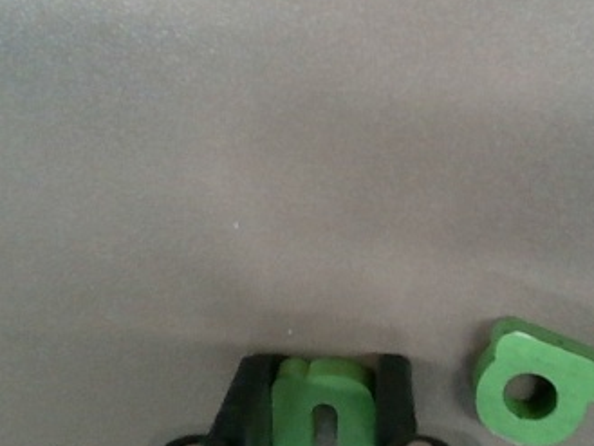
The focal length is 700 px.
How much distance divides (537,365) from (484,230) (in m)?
0.030

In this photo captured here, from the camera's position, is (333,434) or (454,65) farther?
(333,434)

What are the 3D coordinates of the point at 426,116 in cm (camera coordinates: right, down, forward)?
(2.7, -2.2, 14.3)

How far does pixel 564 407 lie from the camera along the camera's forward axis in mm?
147

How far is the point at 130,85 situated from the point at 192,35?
17mm

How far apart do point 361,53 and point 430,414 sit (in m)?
0.081

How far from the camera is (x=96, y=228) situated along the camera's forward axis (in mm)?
158

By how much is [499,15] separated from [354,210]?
0.165ft

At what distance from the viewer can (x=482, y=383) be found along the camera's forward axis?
14.8cm

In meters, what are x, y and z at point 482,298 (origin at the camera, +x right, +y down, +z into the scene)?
(0.041, 0.016, 0.151)

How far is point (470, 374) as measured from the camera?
0.155 meters

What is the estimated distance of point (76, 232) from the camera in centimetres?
15.9

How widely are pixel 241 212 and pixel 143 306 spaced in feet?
0.102

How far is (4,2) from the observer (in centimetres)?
14.9

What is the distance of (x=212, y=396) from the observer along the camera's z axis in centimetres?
16.4

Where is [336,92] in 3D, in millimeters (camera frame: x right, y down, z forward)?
(8, -27, 144)

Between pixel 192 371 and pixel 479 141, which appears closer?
pixel 479 141

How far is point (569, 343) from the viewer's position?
14.7 centimetres

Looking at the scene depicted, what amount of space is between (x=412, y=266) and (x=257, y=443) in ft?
0.156

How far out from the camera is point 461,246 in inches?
5.85
